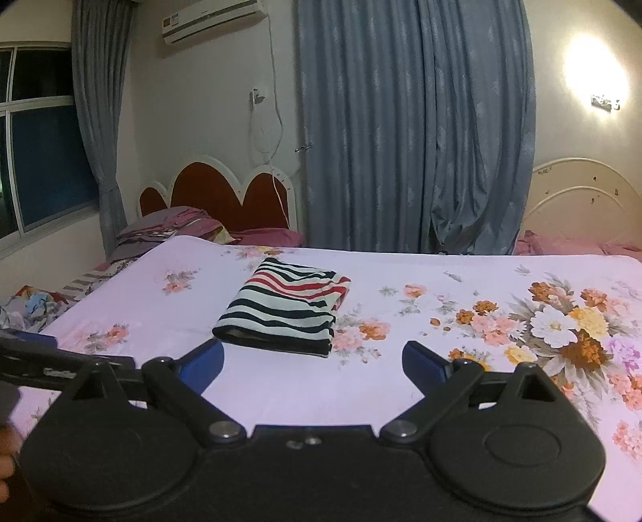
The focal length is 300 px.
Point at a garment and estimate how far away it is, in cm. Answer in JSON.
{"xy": [281, 307], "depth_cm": 53.2}
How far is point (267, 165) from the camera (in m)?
1.909
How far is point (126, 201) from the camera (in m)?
2.059
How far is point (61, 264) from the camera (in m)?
1.594
